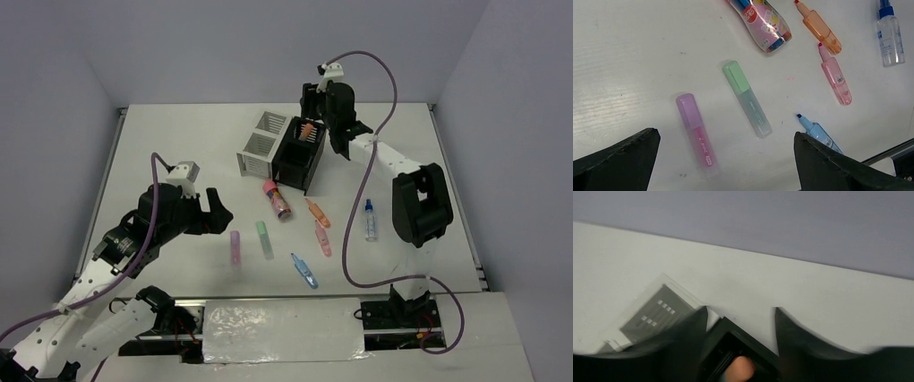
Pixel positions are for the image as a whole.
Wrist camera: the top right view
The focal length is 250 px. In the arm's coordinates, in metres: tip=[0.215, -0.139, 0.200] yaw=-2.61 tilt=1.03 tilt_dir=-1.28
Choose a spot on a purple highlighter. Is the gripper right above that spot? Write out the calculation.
Purple highlighter: pixel (696, 133)
Going straight down, the gripper lands at: (674, 134)
Gap right in the image ≈ 0.026 m
Gap up in the image ≈ 0.001 m
Image right, in the arm's axes = (cos(yaw), sin(yaw)) = (cos(-2.61), sin(-2.61)) = (-0.862, -0.507)
Image up, in the arm's axes = (-sin(yaw), cos(yaw)) = (0.507, -0.862)
Move = gap right × image right + gap up × image up = 0.026 × (-0.862, -0.507) + 0.001 × (0.507, -0.862) = (-0.022, -0.014) m
Target = tip + move = (0.215, -0.139) + (-0.022, -0.014) = (0.193, -0.153) m
Distance to move = √((-0.022)² + (-0.014)²) = 0.026 m
Lined up (within 0.02 m)? 0.026 ≥ 0.02, so no
